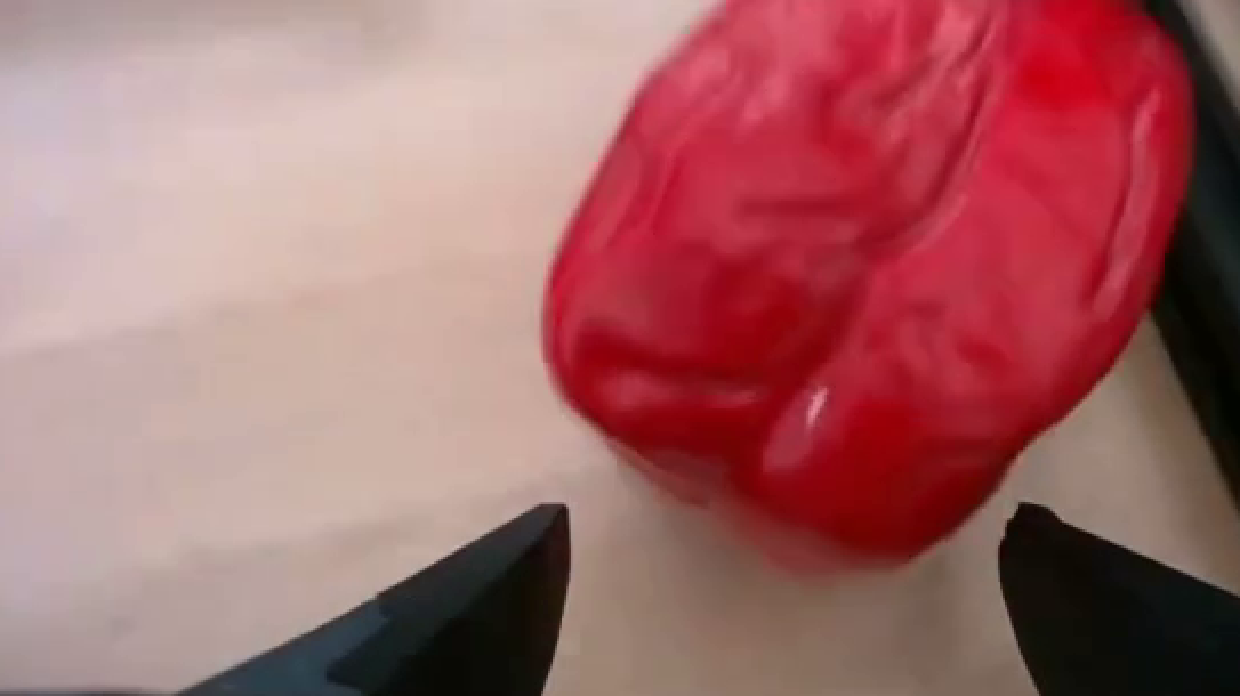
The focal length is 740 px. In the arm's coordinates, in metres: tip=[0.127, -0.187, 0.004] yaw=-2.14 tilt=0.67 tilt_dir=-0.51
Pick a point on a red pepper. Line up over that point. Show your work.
Red pepper: at (875, 270)
Spot straight below the gripper: (800, 533)
Gap right in the image ~ 0.009 m
Gap up in the image ~ 0.026 m
Image right, in the arm's axes = (cos(yaw), sin(yaw)) = (cos(-2.14), sin(-2.14)) = (-0.539, -0.842)
Image up, in the arm's axes = (-sin(yaw), cos(yaw)) = (0.842, -0.539)
Move = gap right * image right + gap up * image up = 0.009 * (-0.539, -0.842) + 0.026 * (0.842, -0.539) = (0.017, -0.022) m
New position = tip + move = (0.127, -0.187) + (0.017, -0.022) = (0.144, -0.209) m
Distance to move = sqrt(0.017**2 + (-0.022)**2) = 0.028 m
Already lined up (within 0.02 m)? 0.028 >= 0.02, so no
